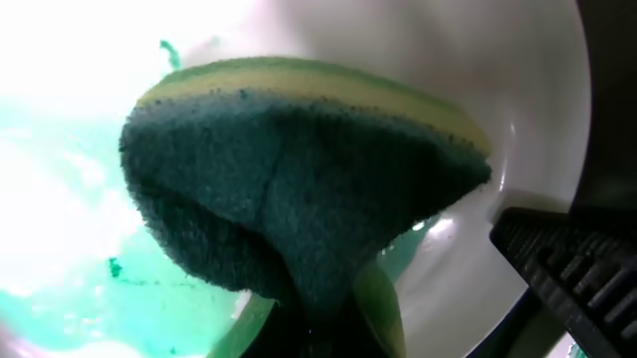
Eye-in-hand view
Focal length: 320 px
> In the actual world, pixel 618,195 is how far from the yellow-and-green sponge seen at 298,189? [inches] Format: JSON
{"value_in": 5.9}
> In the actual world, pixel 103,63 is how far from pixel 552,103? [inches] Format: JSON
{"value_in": 4.9}
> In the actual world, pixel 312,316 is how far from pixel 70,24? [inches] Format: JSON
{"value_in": 3.1}
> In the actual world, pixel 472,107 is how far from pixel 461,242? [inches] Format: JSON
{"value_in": 2.0}
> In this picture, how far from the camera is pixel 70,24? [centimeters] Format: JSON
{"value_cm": 6.4}
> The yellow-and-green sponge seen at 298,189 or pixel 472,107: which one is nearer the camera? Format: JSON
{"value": "yellow-and-green sponge seen at 298,189"}
